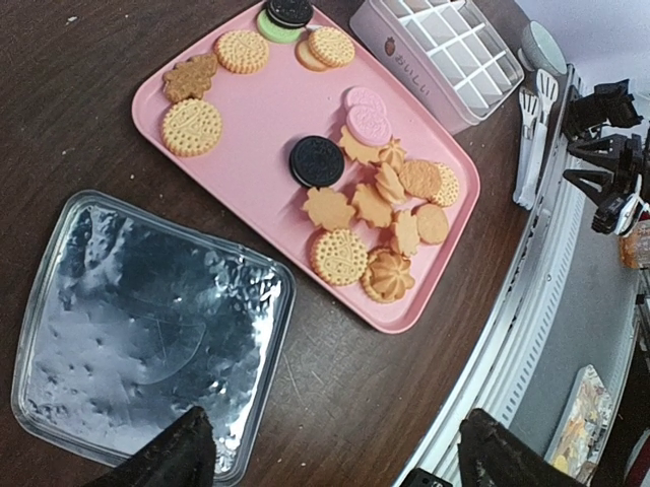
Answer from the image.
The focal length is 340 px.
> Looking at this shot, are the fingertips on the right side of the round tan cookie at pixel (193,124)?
yes
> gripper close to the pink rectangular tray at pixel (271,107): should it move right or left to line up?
left
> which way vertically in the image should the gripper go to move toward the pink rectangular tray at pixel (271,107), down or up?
up
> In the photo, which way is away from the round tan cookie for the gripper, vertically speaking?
down
